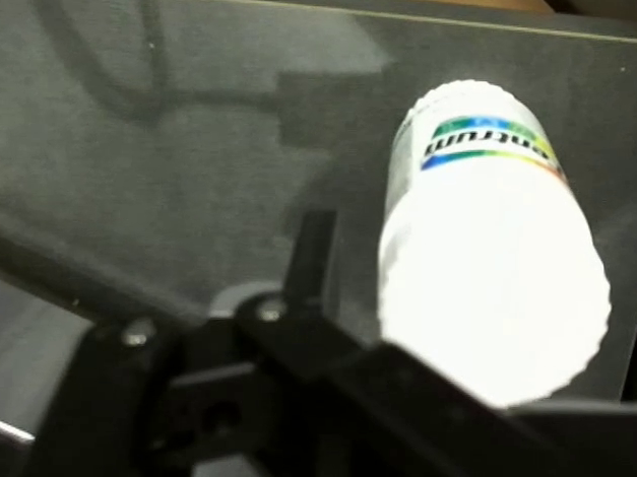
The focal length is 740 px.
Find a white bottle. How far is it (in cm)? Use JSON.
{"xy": [493, 284], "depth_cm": 17.1}
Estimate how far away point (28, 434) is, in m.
0.222
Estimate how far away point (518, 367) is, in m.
0.178
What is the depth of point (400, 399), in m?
0.089
